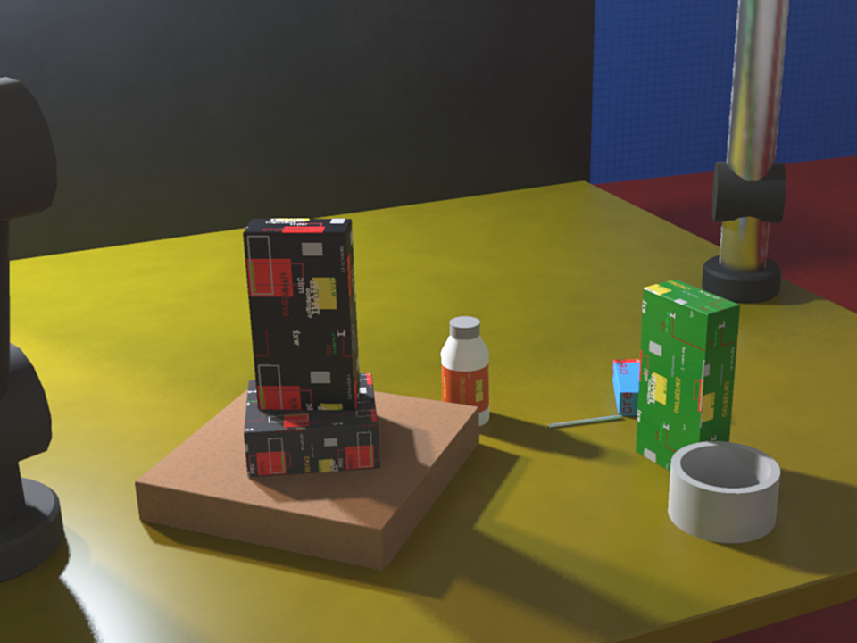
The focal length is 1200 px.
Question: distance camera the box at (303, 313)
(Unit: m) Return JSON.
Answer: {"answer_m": 1.034}

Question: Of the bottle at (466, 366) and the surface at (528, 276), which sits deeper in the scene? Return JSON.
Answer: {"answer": "surface at (528, 276)"}

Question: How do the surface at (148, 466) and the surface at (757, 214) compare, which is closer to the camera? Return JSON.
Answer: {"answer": "surface at (148, 466)"}

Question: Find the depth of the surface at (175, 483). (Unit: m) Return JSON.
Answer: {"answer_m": 1.042}

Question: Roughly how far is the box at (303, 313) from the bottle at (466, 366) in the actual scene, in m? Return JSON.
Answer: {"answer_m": 0.217}

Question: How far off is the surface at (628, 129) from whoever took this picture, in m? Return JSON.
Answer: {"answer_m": 4.193}

